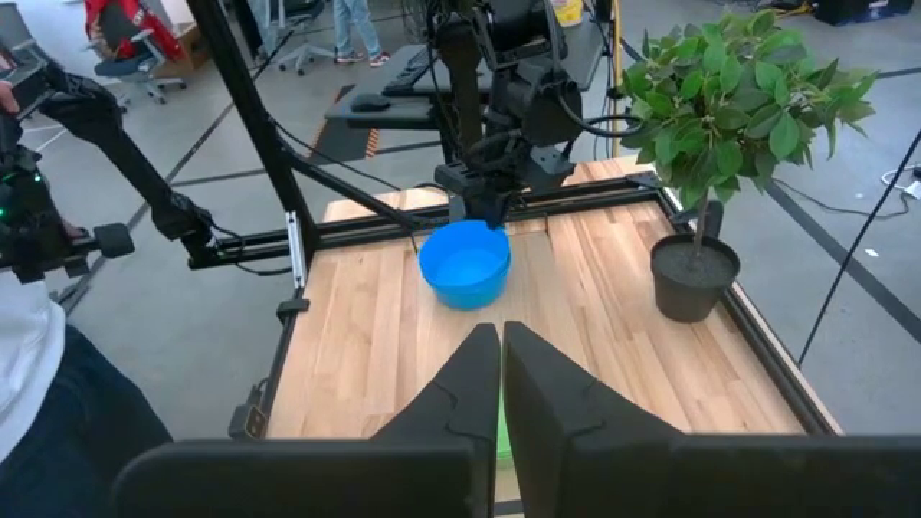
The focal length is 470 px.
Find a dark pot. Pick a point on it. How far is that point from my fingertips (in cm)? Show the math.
Where the fingertips would meet: pixel (501, 342), depth ~ 10.9 cm
Dark pot: pixel (692, 276), depth ~ 67.6 cm
Ahead = object depth - fingertip depth = 67.6 - 10.9 = 56.7 cm
Right of the fingertips ~ 33.3 cm
Down from the fingertips ~ 0.3 cm
Distance = sqrt(ahead**2 + right**2 + down**2) = sqrt(56.7**2 + 33.3**2 + 0.3**2) = 65.8 cm
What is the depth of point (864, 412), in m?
1.41
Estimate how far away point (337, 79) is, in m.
4.04
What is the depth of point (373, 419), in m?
0.68
